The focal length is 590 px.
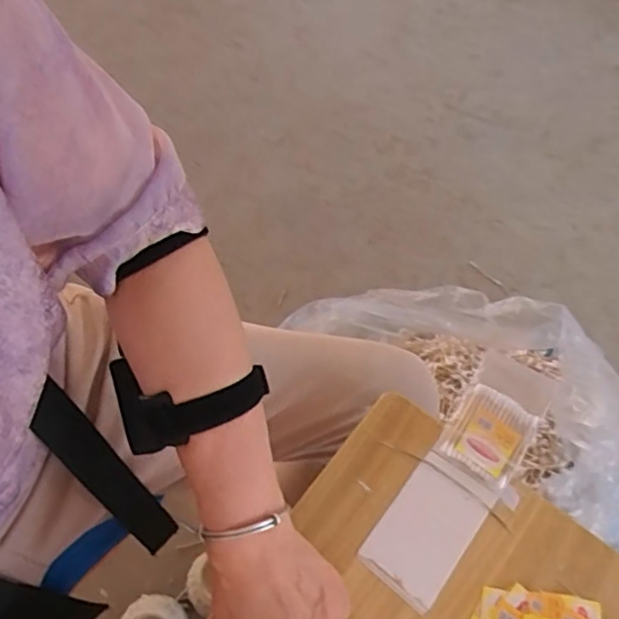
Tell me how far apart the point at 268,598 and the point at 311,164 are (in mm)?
1095

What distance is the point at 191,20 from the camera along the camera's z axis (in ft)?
4.954

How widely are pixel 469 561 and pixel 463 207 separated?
992 mm

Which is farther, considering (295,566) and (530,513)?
(530,513)

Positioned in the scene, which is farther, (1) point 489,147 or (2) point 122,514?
(1) point 489,147

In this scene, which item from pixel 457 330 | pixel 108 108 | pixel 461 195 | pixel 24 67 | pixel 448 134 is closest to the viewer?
pixel 24 67

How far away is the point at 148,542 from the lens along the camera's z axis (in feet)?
1.605

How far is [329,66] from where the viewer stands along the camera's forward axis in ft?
4.925

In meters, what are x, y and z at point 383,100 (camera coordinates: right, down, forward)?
(0.184, -0.515, 1.452)

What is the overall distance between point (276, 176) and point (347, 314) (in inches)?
20.36

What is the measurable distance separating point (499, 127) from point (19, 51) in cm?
142.4

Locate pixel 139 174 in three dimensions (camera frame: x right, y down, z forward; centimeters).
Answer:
(-8.8, -7.0, 30.4)

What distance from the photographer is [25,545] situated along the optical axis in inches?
16.44

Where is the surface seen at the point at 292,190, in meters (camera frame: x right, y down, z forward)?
(-0.036, -0.261, 1.287)

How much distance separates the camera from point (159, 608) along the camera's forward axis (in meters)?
0.792

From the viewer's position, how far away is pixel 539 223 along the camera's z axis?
1.292m

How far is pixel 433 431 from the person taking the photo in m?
0.478

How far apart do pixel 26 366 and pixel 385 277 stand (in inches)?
36.39

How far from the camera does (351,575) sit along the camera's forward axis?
43.0cm

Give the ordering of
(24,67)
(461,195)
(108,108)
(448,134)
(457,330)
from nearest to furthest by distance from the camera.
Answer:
(24,67) → (108,108) → (457,330) → (461,195) → (448,134)

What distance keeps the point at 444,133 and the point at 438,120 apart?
46 mm

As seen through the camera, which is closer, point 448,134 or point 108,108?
point 108,108

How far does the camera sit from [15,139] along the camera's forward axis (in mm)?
258
